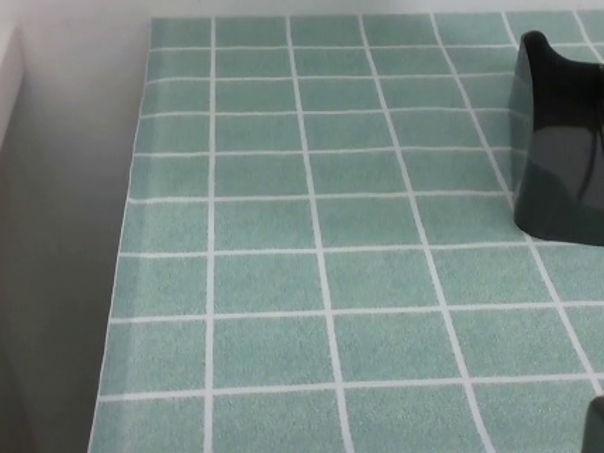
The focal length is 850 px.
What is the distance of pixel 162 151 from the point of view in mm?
475

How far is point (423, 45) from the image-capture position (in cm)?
59.0

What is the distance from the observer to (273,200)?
0.44 meters

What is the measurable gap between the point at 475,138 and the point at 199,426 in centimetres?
25.5

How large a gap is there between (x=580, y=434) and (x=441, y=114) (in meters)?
0.24

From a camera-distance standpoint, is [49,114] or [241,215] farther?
[49,114]

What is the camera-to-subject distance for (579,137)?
501 mm

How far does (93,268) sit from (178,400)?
443mm

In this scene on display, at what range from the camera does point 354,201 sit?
0.44 meters

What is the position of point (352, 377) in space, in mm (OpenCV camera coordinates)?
(20, 61, 340)

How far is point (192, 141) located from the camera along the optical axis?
48.3cm

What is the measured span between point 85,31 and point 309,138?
22.2cm

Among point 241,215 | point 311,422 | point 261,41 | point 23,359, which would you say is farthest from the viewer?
point 23,359

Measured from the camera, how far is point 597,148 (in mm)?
492

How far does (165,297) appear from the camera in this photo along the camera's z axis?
0.38 meters

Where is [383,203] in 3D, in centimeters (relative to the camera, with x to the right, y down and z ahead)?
(4.2, -1.2, 43.8)

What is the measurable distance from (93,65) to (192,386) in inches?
14.37

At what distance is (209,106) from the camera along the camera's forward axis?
51.6 cm

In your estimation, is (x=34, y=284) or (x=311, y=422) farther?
(x=34, y=284)

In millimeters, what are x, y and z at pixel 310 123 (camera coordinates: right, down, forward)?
(5, -61, 503)

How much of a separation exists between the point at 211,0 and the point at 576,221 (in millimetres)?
324

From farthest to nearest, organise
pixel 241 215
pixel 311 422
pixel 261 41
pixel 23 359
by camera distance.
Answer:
pixel 23 359 > pixel 261 41 > pixel 241 215 > pixel 311 422
